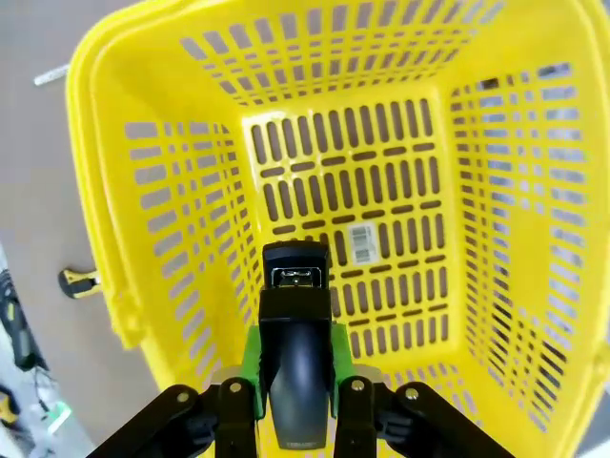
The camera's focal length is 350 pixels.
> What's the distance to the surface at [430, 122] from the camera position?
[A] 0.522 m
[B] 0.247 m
B
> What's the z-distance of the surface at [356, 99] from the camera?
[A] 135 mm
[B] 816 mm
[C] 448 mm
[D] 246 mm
D
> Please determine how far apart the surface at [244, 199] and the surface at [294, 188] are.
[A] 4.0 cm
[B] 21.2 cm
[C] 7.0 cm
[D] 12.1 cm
A
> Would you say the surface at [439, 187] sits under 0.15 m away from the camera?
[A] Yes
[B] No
B
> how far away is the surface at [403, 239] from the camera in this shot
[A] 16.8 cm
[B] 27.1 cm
B
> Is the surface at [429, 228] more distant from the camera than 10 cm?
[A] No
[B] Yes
B
